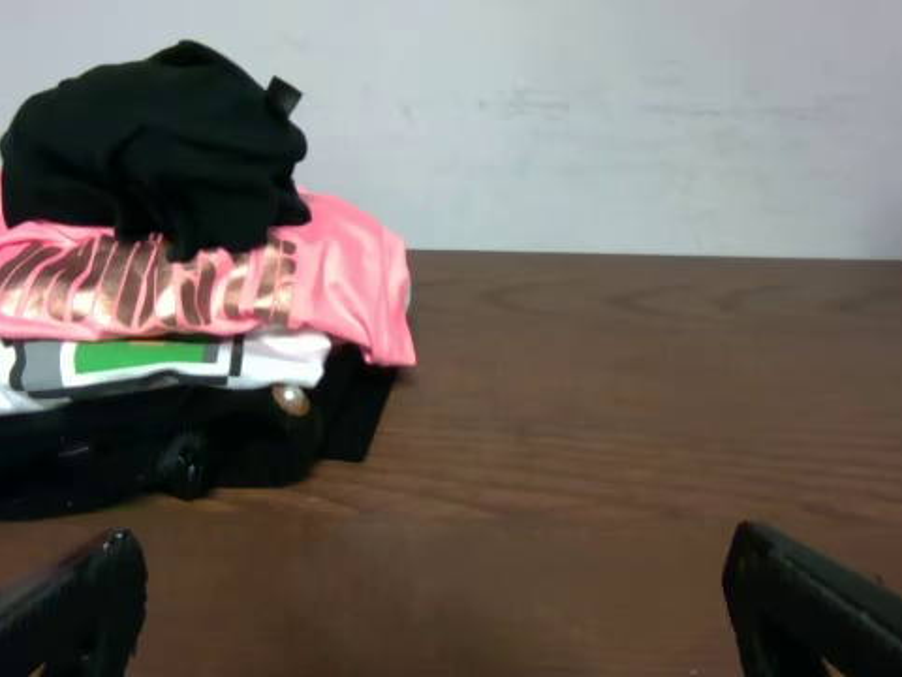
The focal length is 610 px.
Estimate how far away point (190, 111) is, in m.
0.32
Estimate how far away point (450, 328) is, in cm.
49.0
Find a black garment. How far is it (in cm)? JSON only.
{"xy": [153, 149], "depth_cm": 29.3}
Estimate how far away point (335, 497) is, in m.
0.33
